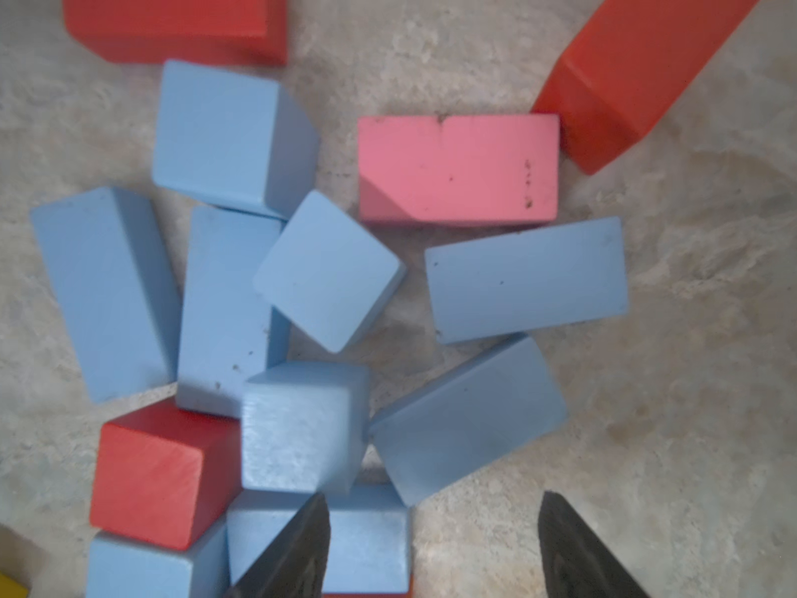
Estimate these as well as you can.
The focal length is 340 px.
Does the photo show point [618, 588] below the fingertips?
yes
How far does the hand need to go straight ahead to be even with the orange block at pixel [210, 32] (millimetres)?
64
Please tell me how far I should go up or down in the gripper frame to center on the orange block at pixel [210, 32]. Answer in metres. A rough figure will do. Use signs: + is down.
-0.11
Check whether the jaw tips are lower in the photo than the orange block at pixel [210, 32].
yes
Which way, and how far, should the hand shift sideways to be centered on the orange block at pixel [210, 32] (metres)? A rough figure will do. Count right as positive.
-0.07
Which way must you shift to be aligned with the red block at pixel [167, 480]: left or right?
left
